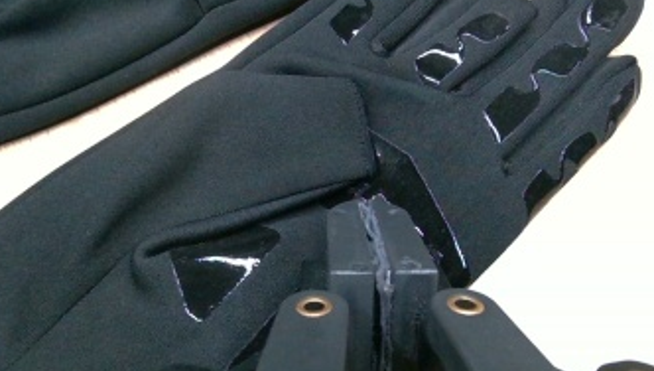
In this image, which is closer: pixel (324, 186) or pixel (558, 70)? Pixel (324, 186).
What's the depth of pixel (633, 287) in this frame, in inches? 4.6 inches.
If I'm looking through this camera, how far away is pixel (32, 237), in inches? 4.4 inches.
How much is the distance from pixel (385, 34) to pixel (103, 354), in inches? 5.2 inches.
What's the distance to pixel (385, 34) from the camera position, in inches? 6.2 inches.
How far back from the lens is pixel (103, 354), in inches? 3.8 inches.
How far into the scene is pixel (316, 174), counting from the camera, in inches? 4.8 inches.
